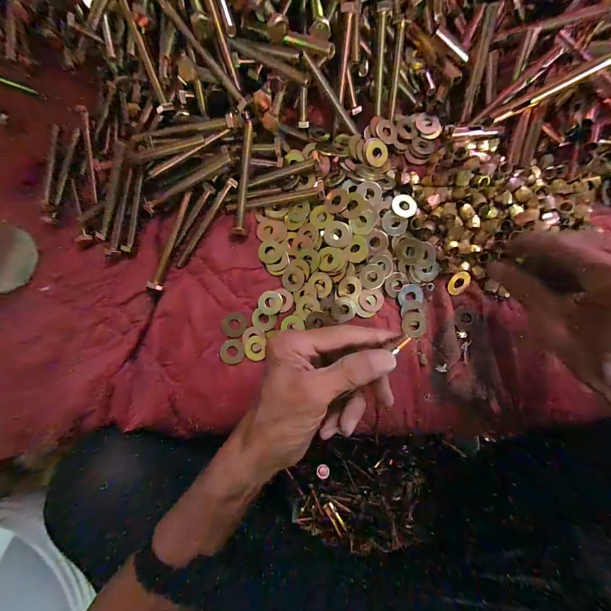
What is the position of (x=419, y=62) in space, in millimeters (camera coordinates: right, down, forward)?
(114, -244, 283)

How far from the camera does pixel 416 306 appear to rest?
0.276m

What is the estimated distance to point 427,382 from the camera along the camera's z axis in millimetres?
268

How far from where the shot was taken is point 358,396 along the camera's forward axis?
224 mm

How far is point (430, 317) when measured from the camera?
27.7 centimetres

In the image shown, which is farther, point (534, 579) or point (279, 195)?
point (534, 579)

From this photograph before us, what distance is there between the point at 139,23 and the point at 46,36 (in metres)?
0.142

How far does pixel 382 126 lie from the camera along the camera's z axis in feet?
0.928

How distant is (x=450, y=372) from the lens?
0.876ft

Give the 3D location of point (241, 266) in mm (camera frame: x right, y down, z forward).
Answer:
(-65, -40, 290)

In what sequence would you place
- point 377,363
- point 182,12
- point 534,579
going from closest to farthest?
point 377,363
point 182,12
point 534,579

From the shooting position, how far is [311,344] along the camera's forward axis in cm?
21.3

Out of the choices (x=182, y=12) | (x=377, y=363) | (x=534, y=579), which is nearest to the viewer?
(x=377, y=363)

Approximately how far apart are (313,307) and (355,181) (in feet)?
0.418

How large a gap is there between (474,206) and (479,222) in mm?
15

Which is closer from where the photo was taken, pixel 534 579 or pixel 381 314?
pixel 381 314

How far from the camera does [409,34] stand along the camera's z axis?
0.908ft

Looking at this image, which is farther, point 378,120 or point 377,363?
point 378,120

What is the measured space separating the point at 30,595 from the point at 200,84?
96.6 centimetres

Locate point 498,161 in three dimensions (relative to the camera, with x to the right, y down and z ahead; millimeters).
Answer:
(180, -134, 263)

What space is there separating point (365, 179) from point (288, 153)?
0.284 ft

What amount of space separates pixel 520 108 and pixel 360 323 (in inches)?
9.56

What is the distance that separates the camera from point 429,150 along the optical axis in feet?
0.959
